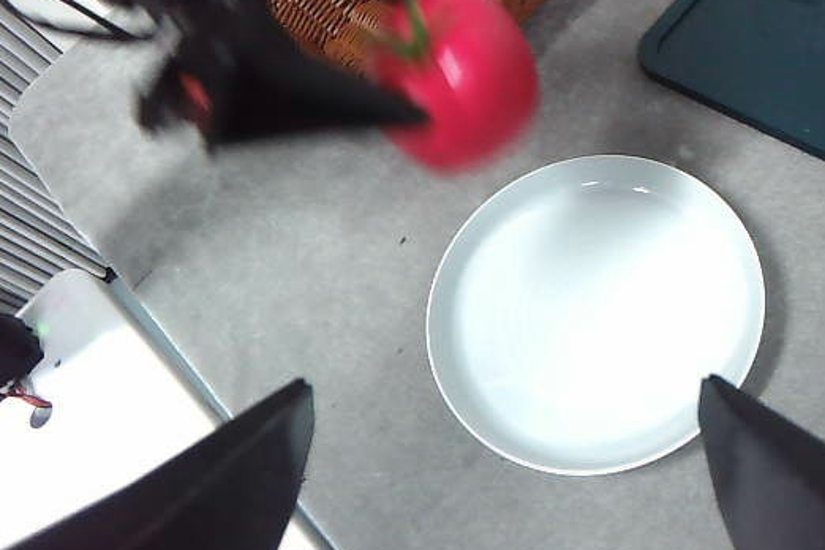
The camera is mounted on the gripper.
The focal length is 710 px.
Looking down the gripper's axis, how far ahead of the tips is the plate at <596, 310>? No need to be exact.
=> 247 millimeters
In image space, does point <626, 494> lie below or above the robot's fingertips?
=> below
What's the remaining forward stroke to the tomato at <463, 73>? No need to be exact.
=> 163 millimeters
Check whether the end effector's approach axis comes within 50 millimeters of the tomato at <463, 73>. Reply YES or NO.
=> YES
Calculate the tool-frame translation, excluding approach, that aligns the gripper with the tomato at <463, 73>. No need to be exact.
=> 16 millimeters left and 30 millimeters up
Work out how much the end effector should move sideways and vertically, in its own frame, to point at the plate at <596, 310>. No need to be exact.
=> 50 millimeters right and 113 millimeters down
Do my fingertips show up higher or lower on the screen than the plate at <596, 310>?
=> lower
